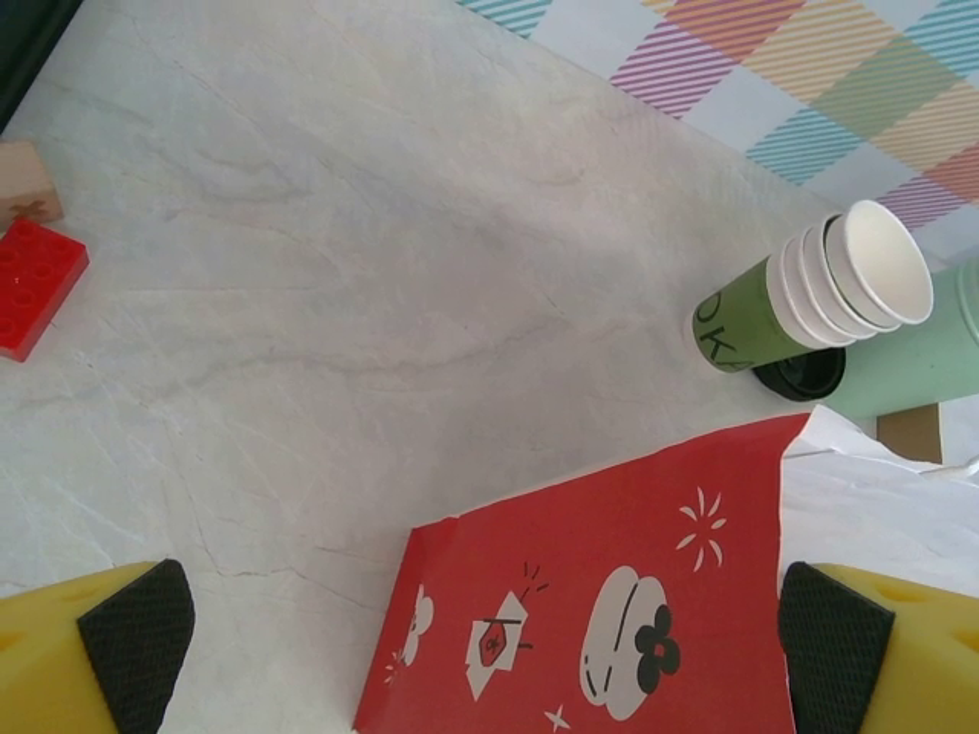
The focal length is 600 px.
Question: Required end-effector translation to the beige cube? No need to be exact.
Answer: Relative to the jaws and in their own frame, the beige cube is 0.22 m to the left, 0.02 m up and 0.23 m forward.

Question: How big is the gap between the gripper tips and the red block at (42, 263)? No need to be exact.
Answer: Measured at the fingertips, my distance to the red block at (42, 263) is 0.31 m.

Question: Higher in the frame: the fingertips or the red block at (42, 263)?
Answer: In the frame, the red block at (42, 263) appears higher than the fingertips.

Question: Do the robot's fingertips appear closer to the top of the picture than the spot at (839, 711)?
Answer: Yes.

